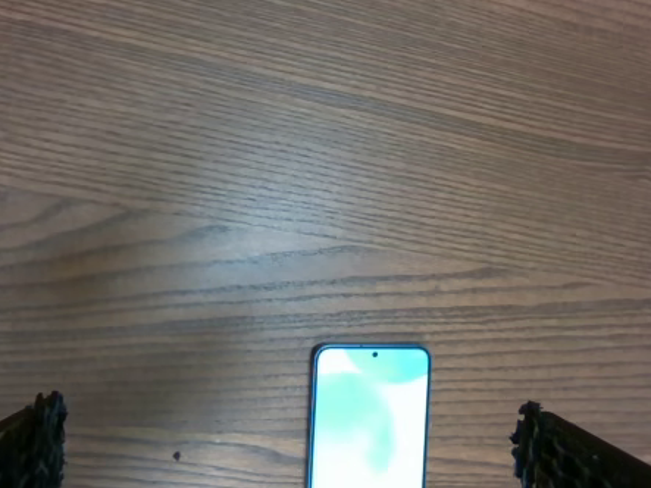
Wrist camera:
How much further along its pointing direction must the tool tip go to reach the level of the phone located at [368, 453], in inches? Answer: 5.4 inches
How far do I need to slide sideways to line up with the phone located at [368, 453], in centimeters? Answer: right 4.4 centimeters
